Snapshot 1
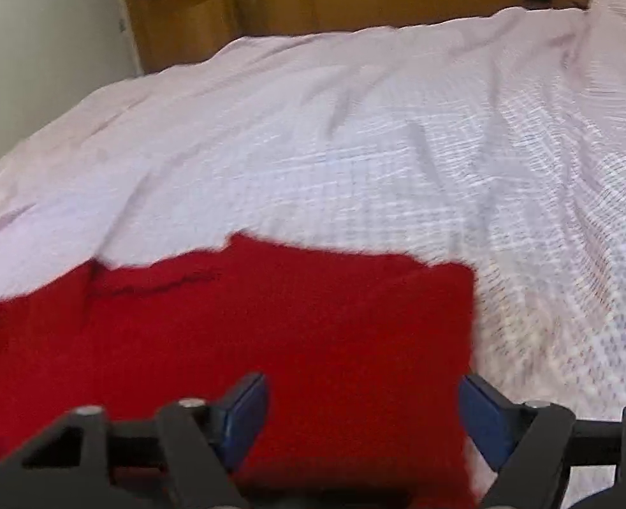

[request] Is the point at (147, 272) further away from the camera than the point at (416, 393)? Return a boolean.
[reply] true
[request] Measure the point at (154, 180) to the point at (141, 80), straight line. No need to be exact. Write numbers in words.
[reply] nine hundred forty-five millimetres
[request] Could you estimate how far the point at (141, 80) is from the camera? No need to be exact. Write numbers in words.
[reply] one thousand three hundred four millimetres
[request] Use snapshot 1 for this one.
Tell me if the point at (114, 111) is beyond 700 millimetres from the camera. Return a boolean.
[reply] true
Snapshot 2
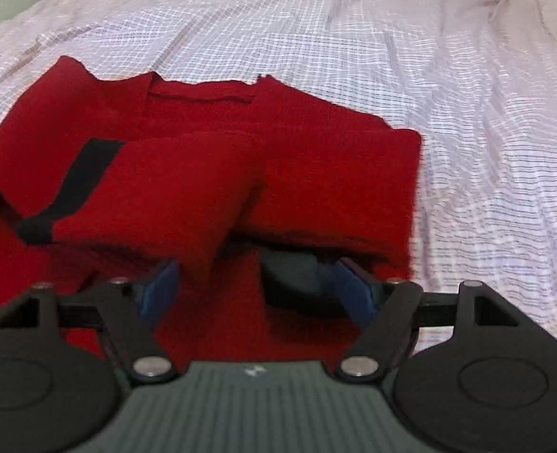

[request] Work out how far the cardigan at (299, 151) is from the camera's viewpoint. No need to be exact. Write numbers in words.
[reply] two hundred eighty-five millimetres
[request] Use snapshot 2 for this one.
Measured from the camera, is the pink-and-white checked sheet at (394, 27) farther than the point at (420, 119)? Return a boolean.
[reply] true
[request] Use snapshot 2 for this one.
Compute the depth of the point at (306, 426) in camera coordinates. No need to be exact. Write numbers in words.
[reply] forty-seven millimetres
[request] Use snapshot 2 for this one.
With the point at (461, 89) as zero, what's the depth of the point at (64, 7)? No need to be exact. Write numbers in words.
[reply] two hundred twenty-nine millimetres
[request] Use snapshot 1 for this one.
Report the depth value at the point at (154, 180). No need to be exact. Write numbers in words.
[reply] five hundred thirty-four millimetres
